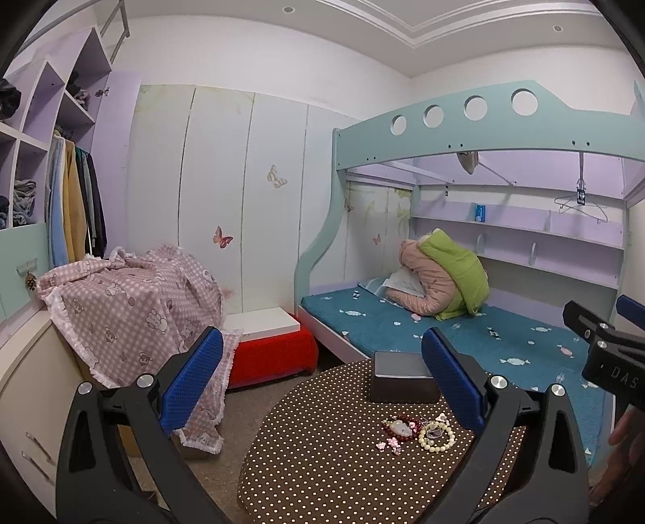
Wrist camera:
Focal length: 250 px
Of the two, the spot at pixel (406, 199) and the spot at pixel (500, 229), which is closest to the camera?
A. the spot at pixel (500, 229)
B. the spot at pixel (406, 199)
A.

How far does the camera sit from the spot at pixel (482, 335)?
A. 8 ft
B. 4 ft
C. 2 ft
D. 1 ft
B.

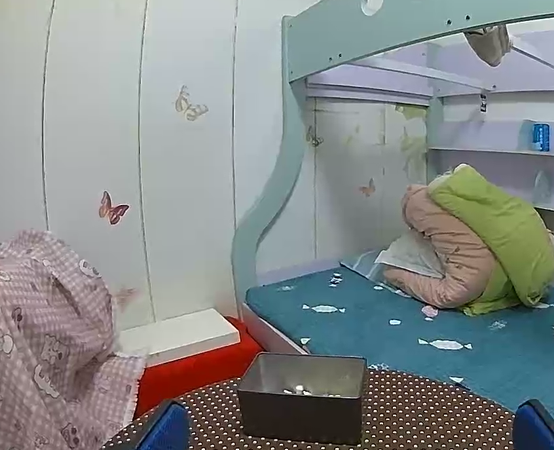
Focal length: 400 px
Of the two, the spot at pixel (282, 132) and the spot at pixel (430, 283), which is closest to the camera?
A. the spot at pixel (430, 283)
B. the spot at pixel (282, 132)
A.

How far does the camera sit from the spot at pixel (546, 310)?
A. 7 ft
B. 4 ft
B.

